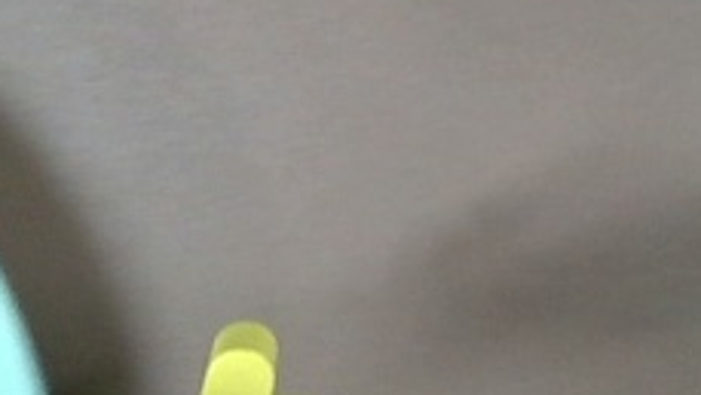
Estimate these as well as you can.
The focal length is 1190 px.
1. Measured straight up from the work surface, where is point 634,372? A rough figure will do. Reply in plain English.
Point 634,372 is 0 inches above the work surface.
